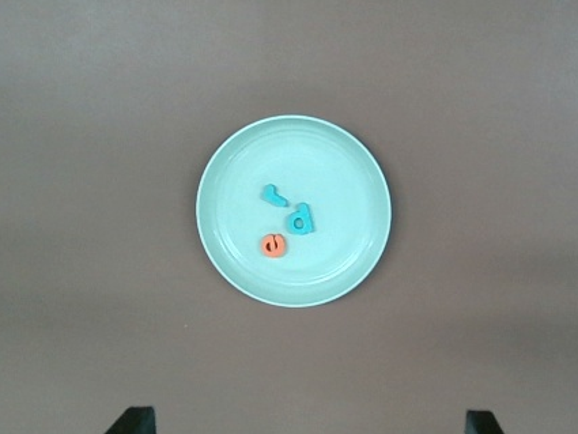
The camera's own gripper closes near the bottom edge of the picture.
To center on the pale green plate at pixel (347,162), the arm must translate right.
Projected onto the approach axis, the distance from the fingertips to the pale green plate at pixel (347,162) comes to 15.4 inches.
